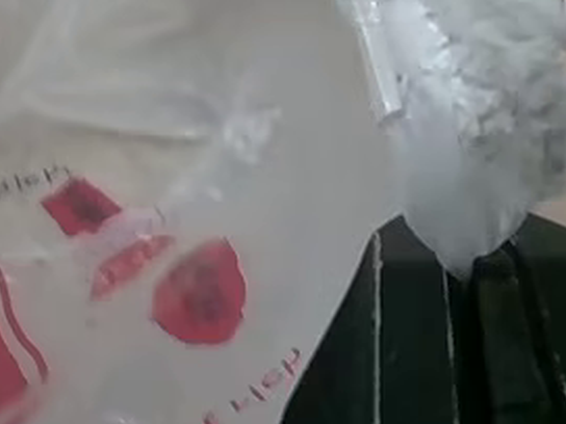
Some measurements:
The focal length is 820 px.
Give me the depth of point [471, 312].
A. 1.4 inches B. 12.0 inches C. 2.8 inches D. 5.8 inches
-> C
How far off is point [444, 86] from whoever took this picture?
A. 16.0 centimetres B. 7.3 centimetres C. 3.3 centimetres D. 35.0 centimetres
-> B
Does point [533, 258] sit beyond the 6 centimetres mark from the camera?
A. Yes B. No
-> A
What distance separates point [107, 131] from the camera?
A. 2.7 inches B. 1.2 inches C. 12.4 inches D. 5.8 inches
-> C
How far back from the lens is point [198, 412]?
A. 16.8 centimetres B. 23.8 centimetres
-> B
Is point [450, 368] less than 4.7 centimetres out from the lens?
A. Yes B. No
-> B
